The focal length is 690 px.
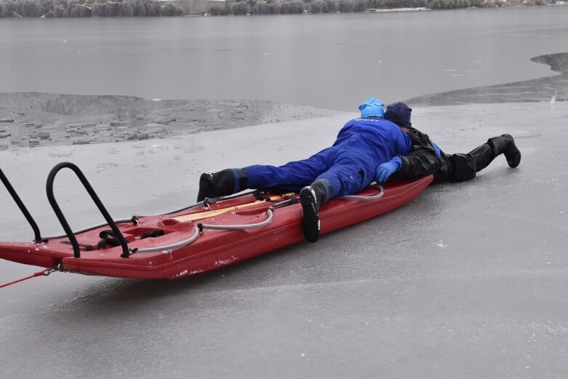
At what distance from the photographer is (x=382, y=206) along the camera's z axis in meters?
4.56

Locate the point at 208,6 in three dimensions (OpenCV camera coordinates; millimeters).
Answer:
(-5373, -13019, 49156)

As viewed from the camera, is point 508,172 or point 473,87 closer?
point 508,172

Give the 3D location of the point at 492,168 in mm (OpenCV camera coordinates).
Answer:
(1766, -178, 5855)

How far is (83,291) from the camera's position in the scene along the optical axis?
11.2 ft

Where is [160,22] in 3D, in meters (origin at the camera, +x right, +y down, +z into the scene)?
(-7.43, -10.05, 41.56)

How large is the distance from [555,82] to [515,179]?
657cm

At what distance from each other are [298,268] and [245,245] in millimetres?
311

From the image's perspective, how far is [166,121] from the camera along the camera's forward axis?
26.8 feet

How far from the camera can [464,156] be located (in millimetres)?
5367

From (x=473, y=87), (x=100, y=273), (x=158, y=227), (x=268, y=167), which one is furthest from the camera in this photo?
(x=473, y=87)

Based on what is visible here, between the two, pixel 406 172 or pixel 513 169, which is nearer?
pixel 406 172

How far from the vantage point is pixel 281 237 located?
384cm

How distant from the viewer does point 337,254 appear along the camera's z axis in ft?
12.8

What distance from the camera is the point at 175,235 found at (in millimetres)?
3428

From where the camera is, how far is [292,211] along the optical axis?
13.0 feet

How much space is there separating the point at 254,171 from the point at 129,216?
0.88 meters

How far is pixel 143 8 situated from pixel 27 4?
300 inches

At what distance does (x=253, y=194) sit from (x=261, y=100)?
5555 mm

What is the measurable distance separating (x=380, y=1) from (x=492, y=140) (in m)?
47.0

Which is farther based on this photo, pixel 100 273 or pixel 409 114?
pixel 409 114

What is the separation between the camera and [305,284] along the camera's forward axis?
3455 mm

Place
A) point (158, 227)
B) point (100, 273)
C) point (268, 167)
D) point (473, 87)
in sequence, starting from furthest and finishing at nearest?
point (473, 87) → point (268, 167) → point (158, 227) → point (100, 273)
